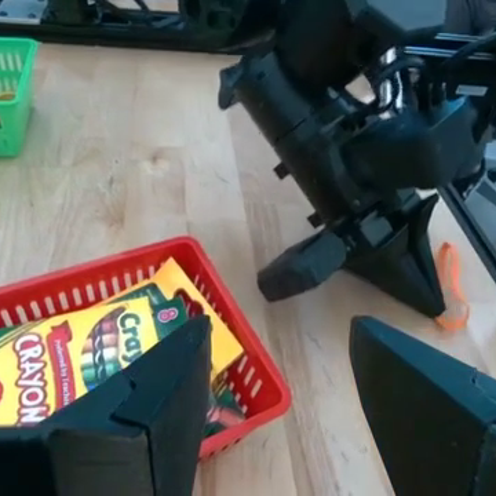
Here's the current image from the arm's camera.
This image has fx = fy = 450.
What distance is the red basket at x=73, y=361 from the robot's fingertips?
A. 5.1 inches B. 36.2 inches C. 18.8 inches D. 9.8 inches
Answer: A
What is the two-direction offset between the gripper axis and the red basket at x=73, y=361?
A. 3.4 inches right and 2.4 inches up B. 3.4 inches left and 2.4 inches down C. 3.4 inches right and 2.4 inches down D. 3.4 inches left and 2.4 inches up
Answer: B
